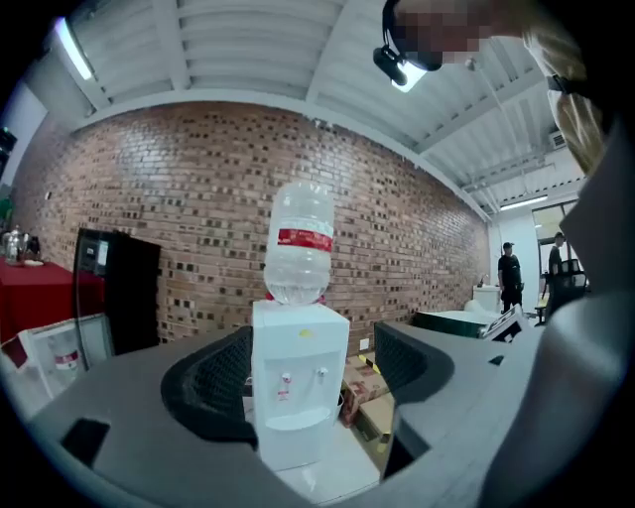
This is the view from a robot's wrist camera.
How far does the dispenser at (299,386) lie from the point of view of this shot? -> Approximately 0.378 m.
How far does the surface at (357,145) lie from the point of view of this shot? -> Approximately 1.290 m.
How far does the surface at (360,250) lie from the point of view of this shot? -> Approximately 1.171 m.
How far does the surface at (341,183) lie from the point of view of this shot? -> Approximately 1.175 m.
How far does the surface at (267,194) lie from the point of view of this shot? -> Approximately 0.971 m.
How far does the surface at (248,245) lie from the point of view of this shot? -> Approximately 0.908 m.
